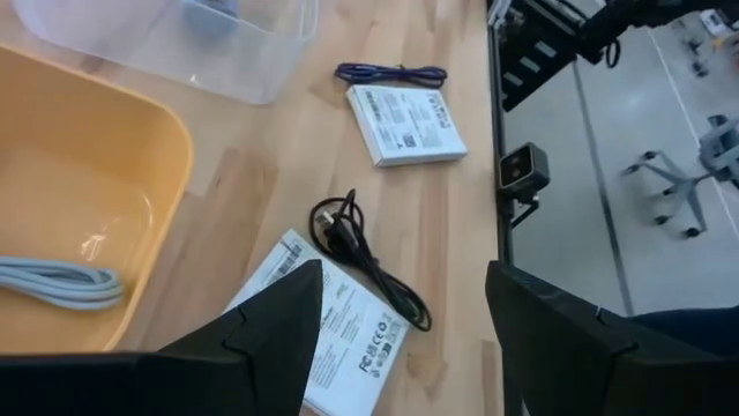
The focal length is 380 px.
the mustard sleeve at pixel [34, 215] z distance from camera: not in view
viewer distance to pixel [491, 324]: 1ft
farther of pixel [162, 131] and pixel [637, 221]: pixel [637, 221]
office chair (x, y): [717, 150]
